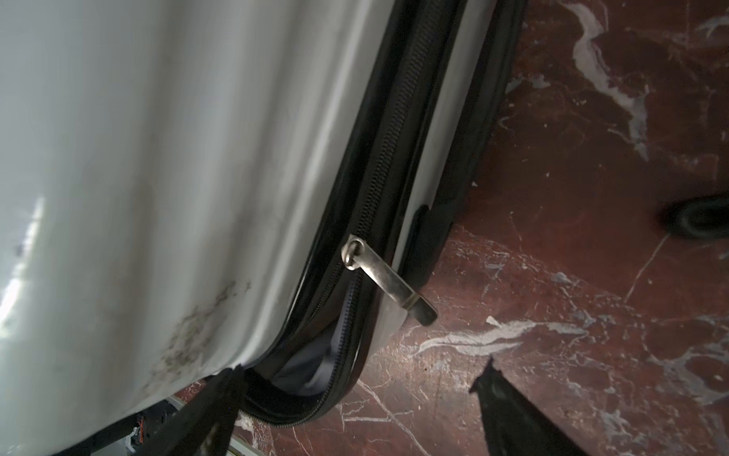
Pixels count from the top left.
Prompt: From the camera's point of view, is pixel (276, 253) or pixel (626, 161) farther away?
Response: pixel (626, 161)

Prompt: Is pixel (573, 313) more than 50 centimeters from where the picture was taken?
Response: No

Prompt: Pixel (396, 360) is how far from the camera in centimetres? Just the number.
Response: 24.5

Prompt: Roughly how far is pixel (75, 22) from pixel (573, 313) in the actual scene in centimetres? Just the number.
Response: 25.9

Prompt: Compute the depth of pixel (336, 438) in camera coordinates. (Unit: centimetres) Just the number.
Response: 27.1

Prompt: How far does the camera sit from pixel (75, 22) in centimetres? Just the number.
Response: 4.8

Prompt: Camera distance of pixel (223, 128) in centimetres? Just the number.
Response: 7.4

